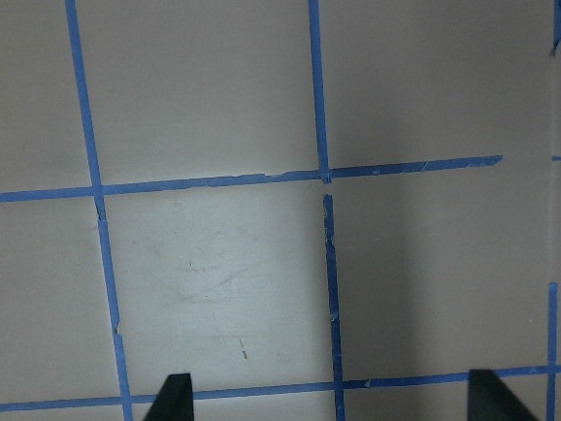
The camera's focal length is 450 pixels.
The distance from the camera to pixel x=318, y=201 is 0.474 meters.
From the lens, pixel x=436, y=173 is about 0.468 meters away.
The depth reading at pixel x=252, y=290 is 0.489 meters.
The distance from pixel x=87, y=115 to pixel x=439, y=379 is 0.474 meters.
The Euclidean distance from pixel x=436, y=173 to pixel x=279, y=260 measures 0.190 meters.
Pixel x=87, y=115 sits 0.467 meters from the camera.
